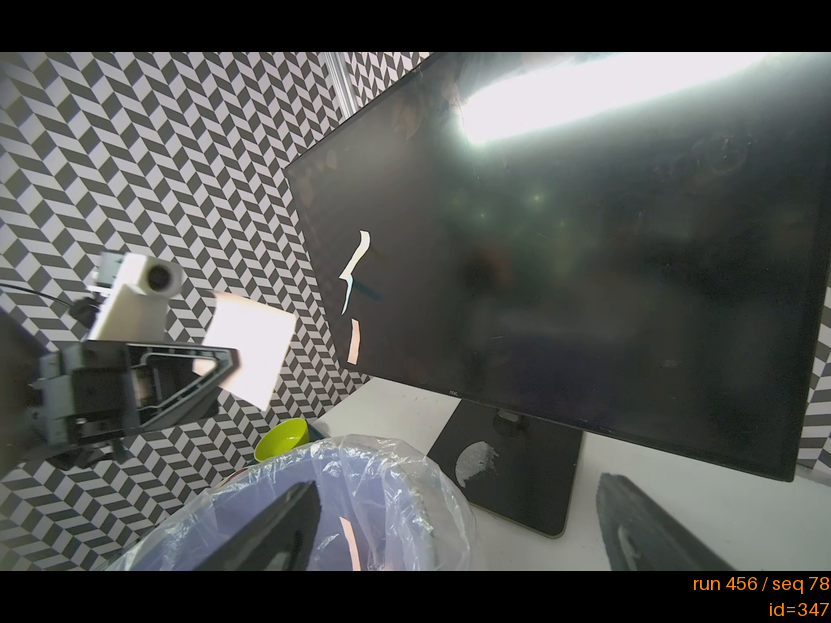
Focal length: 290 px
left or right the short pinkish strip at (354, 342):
left
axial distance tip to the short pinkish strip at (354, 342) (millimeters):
379
